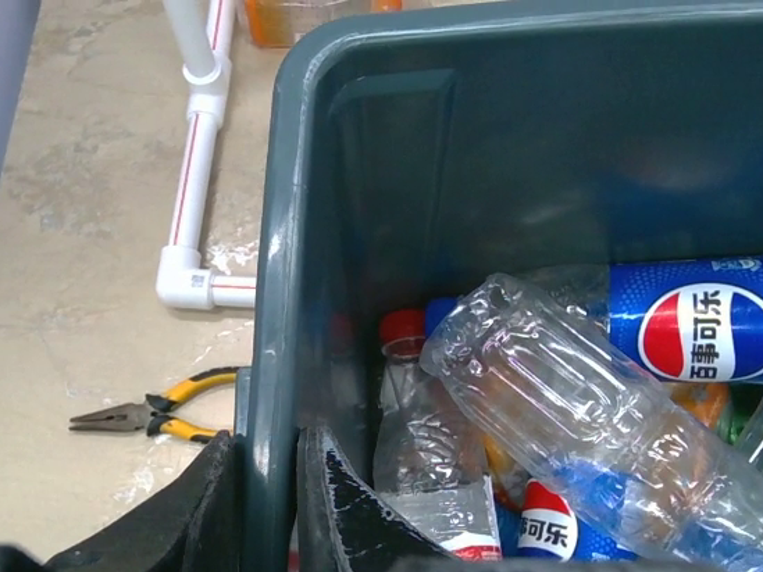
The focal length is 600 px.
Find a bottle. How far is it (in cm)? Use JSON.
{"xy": [584, 417], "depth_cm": 22.4}
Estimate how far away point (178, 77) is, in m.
0.577
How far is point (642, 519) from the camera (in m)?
0.217
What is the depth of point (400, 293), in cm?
28.8
